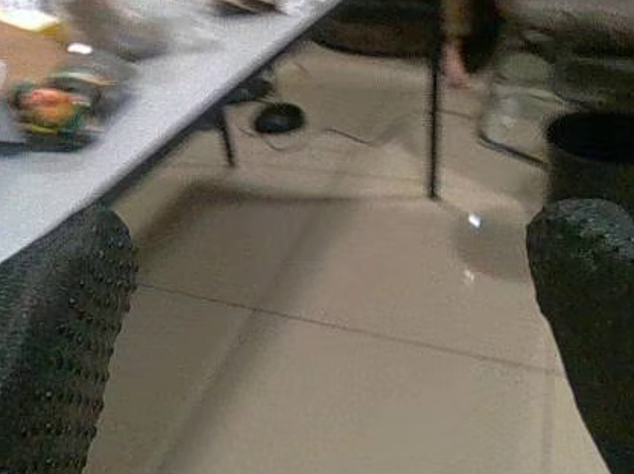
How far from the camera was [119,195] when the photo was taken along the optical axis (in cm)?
35.1

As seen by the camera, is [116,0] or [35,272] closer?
[35,272]

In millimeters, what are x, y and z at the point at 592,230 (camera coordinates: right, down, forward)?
(36, -1, 85)

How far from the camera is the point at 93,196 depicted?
0.332m

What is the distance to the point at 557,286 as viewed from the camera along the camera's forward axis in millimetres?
92

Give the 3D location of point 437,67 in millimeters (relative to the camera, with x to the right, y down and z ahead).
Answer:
(240, -341, 1244)

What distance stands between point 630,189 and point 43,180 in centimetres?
101.8

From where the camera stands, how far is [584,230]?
86 mm

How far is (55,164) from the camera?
359 mm

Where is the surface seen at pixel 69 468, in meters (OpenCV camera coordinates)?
(-0.029, 0.027, 0.074)

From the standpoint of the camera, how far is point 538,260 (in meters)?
0.096

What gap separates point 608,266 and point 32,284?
0.069m

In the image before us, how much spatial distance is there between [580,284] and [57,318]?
0.067 metres

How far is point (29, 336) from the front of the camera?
64mm

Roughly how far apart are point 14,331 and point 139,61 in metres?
0.468

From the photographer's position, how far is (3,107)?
13.59 inches

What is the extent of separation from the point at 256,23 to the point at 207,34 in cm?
6.0

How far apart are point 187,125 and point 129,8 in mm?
132

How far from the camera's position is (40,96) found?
0.355m
